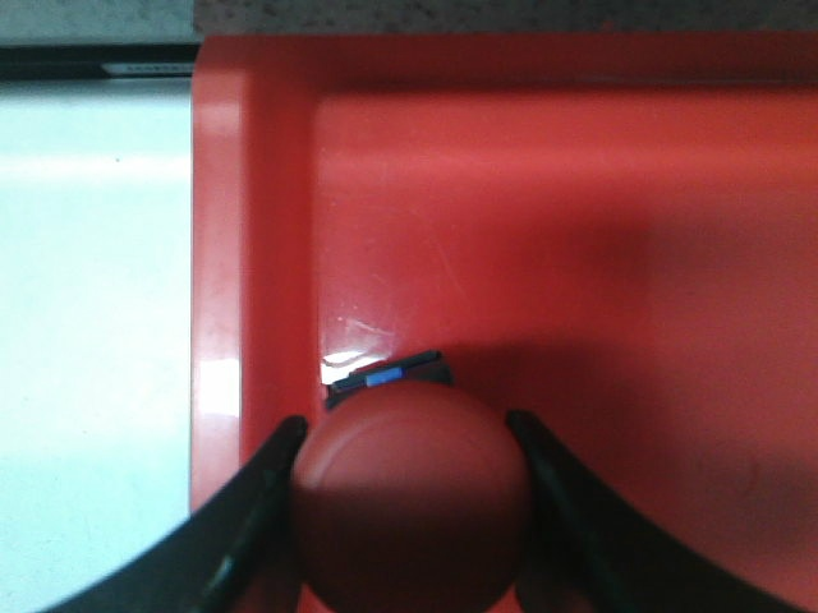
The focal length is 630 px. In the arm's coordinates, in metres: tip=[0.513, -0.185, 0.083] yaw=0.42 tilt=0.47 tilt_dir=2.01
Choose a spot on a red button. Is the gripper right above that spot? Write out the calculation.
Red button: at (409, 498)
Where the gripper would land: (421, 464)
Error right in the picture ≈ -0.001 m
Error up in the picture ≈ -0.001 m
Picture right, in the arm's axes = (cos(yaw), sin(yaw)) = (cos(0.42), sin(0.42)) = (0.913, 0.408)
Picture up, in the arm's axes = (-sin(yaw), cos(yaw)) = (-0.408, 0.913)
Move = error right × picture right + error up × picture up = -0.001 × (0.913, 0.408) + (-0.001) × (-0.408, 0.913) = (-0.001, -0.001) m
Goal = tip + move = (0.513, -0.185) + (-0.001, -0.001) = (0.512, -0.186) m
Distance to move = √((-0.001)² + (-0.001)²) = 0.001 m
Lined up (within 0.02 m)? 0.001 < 0.02, so yes
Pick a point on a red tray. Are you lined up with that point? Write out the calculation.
Red tray: at (575, 230)
Where the gripper would land: (421, 464)
Error right in the picture ≈ 0.045 m
Error up in the picture ≈ 0.054 m
Picture right, in the arm's axes = (cos(yaw), sin(yaw)) = (cos(0.42), sin(0.42)) = (0.913, 0.408)
Picture up, in the arm's axes = (-sin(yaw), cos(yaw)) = (-0.408, 0.913)
Move = error right × picture right + error up × picture up = 0.045 × (0.913, 0.408) + 0.054 × (-0.408, 0.913) = (0.019, 0.068) m
Goal = tip + move = (0.513, -0.185) + (0.019, 0.068) = (0.532, -0.117) m
Distance to move = √(0.019² + 0.068²) = 0.071 m
Lined up (within 0.02 m)? 0.071 ≥ 0.02, so no
